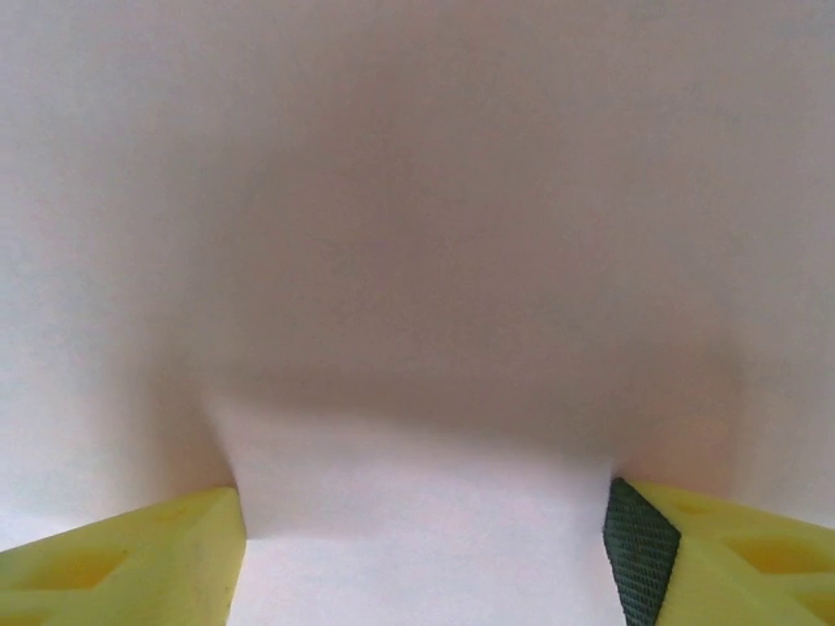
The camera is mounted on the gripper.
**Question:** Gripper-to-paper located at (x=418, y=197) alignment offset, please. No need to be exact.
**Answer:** left 2 millimetres, then up 56 millimetres

